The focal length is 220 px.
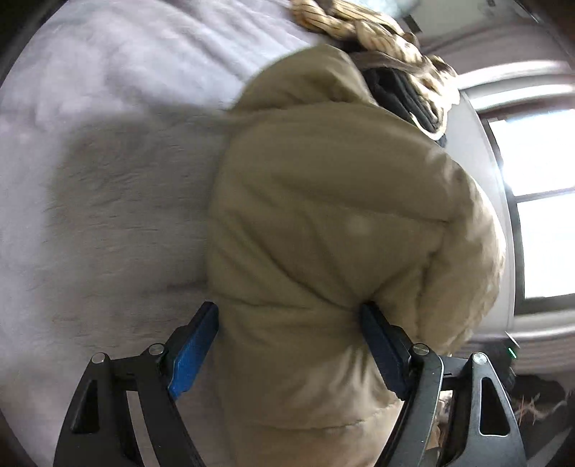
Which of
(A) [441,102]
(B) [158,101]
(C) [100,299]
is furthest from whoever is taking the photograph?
(A) [441,102]

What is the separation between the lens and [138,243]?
108 mm

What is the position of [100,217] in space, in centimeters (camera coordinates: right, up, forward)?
(-11.2, 1.8, 9.7)

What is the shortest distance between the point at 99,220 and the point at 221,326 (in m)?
0.097

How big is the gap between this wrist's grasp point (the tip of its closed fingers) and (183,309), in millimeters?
62

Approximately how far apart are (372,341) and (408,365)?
2.6 centimetres

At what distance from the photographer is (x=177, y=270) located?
0.391 feet

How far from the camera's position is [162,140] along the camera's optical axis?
4.61 inches

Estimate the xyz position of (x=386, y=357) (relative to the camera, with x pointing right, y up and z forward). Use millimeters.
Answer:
(40, -45, 76)

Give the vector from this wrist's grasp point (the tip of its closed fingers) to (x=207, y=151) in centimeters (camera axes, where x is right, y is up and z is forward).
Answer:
(-5.5, 10.0, 0.6)

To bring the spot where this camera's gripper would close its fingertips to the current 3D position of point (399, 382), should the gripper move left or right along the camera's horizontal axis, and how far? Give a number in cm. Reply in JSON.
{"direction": "right", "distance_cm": 4.1}

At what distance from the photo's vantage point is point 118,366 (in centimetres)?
5.4

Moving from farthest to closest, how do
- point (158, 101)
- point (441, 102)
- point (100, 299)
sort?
point (441, 102), point (158, 101), point (100, 299)

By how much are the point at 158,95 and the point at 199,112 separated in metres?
0.035

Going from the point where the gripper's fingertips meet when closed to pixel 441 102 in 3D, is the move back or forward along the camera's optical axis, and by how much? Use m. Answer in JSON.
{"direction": "forward", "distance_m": 0.328}

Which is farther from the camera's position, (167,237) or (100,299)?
(167,237)

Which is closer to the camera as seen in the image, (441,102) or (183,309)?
(183,309)

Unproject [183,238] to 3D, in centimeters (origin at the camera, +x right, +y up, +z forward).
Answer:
(-6.4, 0.5, 12.7)

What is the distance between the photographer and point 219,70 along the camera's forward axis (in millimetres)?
141

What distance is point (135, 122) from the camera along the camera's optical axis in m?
0.102

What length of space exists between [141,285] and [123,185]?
2.58 inches

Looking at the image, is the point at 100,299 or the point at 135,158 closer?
the point at 100,299

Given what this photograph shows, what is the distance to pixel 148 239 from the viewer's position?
0.113 m

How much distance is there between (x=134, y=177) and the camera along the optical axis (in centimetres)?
11.4

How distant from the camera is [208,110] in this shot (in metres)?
0.134

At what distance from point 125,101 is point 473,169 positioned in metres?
1.547
